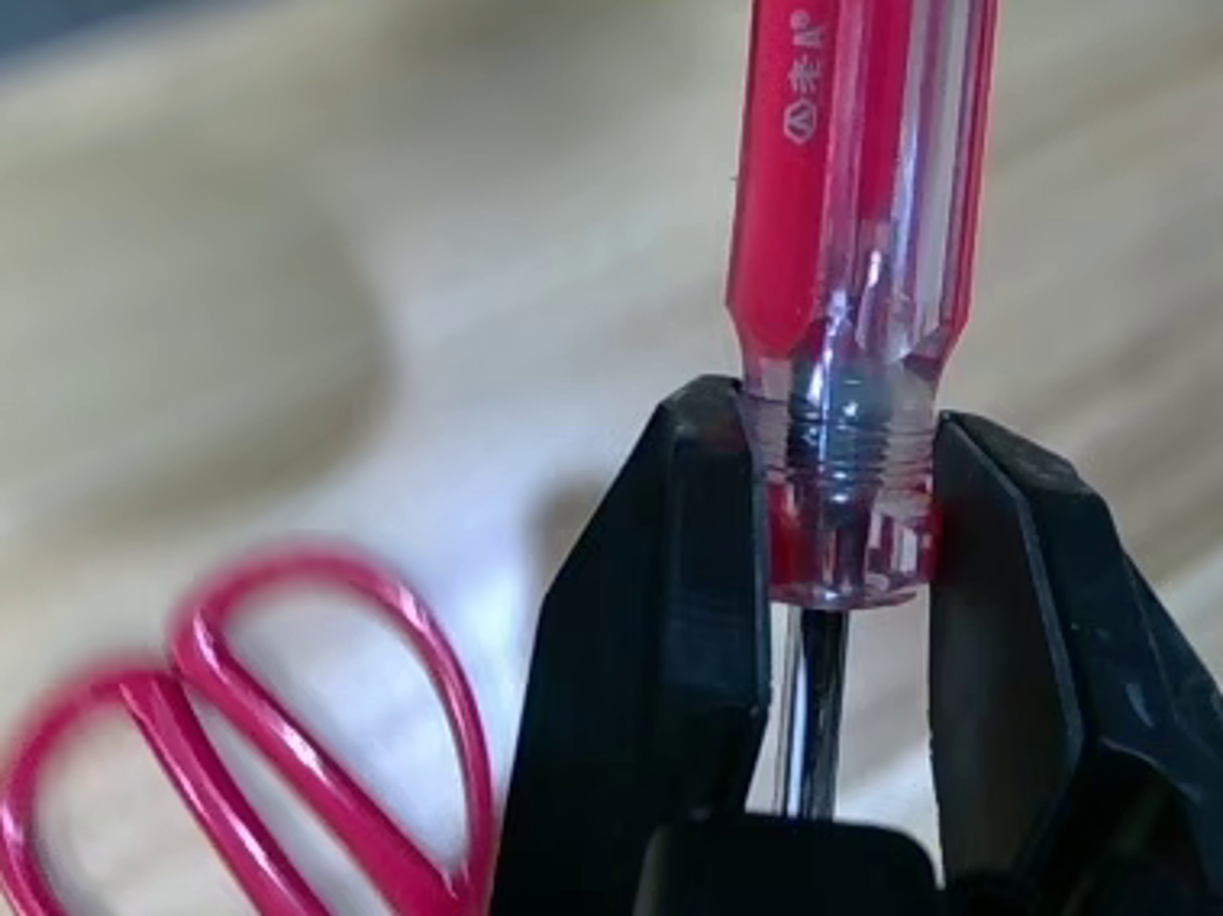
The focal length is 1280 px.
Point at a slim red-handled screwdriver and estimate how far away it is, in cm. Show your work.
Position in the image: (863, 20)
Opposite edges: (741, 200), (972, 220)
Span in pixels = √((972 − 741)² + (220 − 200)²) = 232 px
Real span ≈ 2.2 cm
Distance = focal length × real span / span in pixels = 1280 × 2.2 / 232 = 12.1 cm
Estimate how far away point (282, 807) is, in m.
0.256
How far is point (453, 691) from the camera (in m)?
0.269
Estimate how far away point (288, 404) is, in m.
0.288
